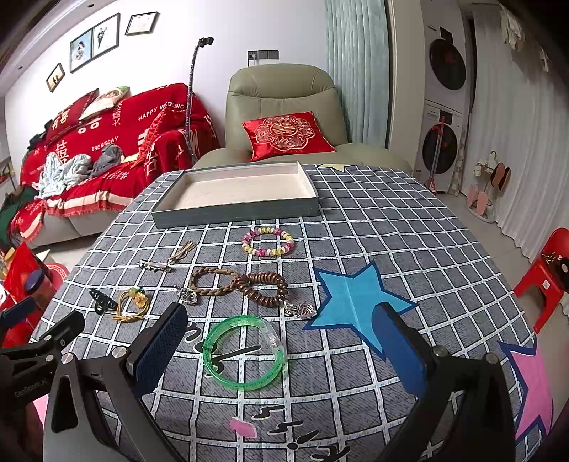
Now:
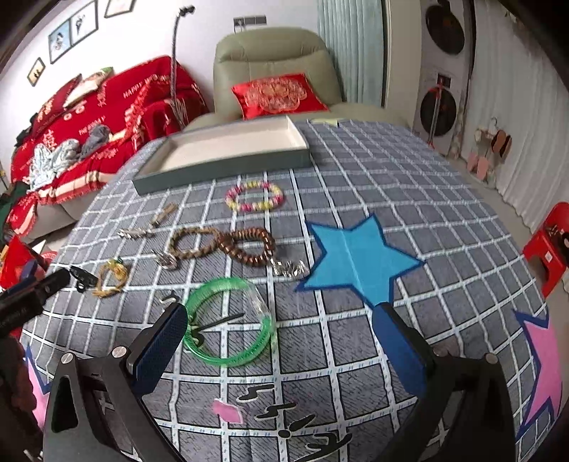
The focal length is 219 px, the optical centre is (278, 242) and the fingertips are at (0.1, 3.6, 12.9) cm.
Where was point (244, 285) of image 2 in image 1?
[259, 322]
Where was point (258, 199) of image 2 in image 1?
[271, 245]
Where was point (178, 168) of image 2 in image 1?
[196, 208]
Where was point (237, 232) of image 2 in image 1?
[253, 275]
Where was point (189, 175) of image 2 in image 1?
[206, 214]
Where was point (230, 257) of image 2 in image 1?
[247, 297]
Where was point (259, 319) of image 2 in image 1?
[273, 351]
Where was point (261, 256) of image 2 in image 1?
[275, 298]
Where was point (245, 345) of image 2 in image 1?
[260, 372]
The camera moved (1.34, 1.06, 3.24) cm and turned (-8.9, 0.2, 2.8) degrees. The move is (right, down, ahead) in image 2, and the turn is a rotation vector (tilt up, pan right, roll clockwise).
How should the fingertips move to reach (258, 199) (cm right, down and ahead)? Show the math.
In image 1: (271, 245)
Lens distortion: small
Without the rotation = (271, 245) rotated by (8.9, -0.2, -2.8) degrees = (269, 211)
Disparity in y = 211 − 199 = 12 px
Pixels from centre = 211 − 242 = -31 px
Depth = (focal length × move down − pixels from centre × move ahead) ÷ disparity = (219 × 1.06 − (-31) × 3.24) ÷ 12 = (232.14 − (-100.44)) ÷ 12 = 332.58 ÷ 12 = 27.7 cm
Right of the camera = (x − centre x) × depth ÷ focal length = (258 − 278) × 27.7 ÷ 219 = -2.5 cm
Down from the camera = (y − centre y) × depth ÷ focal length = (199 − 242) × 27.7 ÷ 219 = -5.4 cm
From the fingertips = (right, down, depth) − fingertips = (-2.5, -5.4, 27.7) − (0.1, 3.6, 12.9) = (-2.6, -9.0, 14.8) cm
If I closed now, would that point be between the fingertips? no
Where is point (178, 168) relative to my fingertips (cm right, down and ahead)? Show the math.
In image 1: (196, 208)
Lens distortion: too large to triangulate
Depth by eye ≈ 29.0 cm
Right of the camera ≈ -14.9 cm
Down from the camera ≈ -11.0 cm
From the fingertips = (right, down, depth) − fingertips = (-14.9, -11.0, 29.0) − (0.1, 3.6, 12.9) = (-15.0, -14.6, 16.1) cm
If I closed now, would that point be between the fingertips? no
